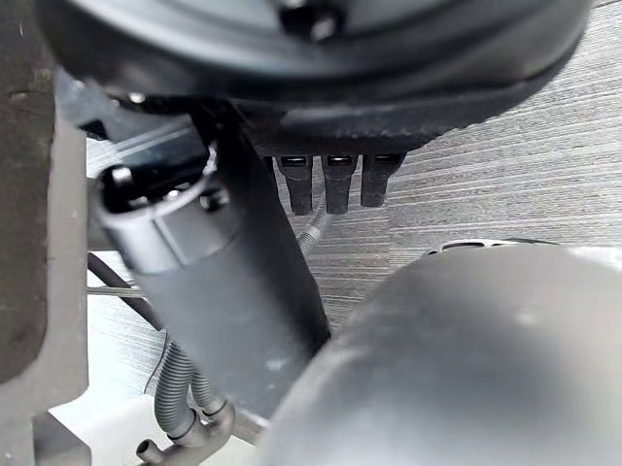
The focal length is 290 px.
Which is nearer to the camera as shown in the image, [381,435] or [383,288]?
[381,435]

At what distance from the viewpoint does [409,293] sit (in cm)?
9.6

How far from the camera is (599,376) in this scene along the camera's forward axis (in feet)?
0.212

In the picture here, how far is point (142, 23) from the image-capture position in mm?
38

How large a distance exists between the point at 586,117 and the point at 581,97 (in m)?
0.037

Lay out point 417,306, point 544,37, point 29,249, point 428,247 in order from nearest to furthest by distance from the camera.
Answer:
point 544,37, point 417,306, point 29,249, point 428,247

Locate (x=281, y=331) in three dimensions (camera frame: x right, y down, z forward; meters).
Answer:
(-0.008, 0.022, 0.068)

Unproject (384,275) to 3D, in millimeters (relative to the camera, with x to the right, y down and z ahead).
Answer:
(164, 93, 694)

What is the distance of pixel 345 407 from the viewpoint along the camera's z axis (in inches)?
2.66

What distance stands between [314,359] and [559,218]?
620 mm

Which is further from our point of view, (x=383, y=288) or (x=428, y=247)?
(x=428, y=247)

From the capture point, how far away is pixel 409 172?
0.663 meters

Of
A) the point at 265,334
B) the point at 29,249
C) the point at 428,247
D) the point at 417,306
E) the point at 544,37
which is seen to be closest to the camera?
the point at 544,37

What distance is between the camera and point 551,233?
0.524 meters

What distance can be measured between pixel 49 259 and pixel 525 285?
277 millimetres

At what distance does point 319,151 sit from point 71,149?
0.233m

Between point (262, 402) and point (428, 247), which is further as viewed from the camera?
point (428, 247)

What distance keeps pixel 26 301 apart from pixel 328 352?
0.709 feet

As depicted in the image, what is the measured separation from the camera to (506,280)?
0.091 m

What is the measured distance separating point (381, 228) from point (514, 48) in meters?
0.666

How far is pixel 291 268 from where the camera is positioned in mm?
70

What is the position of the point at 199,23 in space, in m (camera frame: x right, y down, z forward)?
(-0.015, -0.027, 0.038)

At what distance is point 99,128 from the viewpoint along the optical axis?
0.053 m
